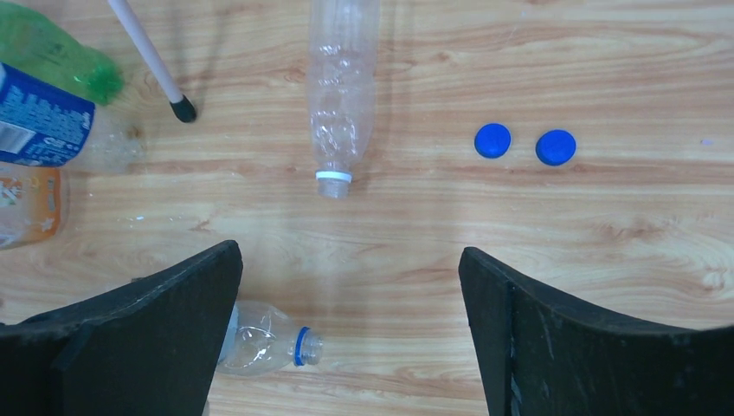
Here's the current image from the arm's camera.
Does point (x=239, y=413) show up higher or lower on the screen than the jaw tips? Point (x=239, y=413) is lower in the 2D image.
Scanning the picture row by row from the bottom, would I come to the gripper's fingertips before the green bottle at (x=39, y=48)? Yes.
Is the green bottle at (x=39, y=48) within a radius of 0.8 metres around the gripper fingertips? yes
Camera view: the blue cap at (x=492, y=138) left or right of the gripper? Easy: right.
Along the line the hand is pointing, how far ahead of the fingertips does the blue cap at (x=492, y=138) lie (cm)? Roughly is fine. Something like 17 centimetres.
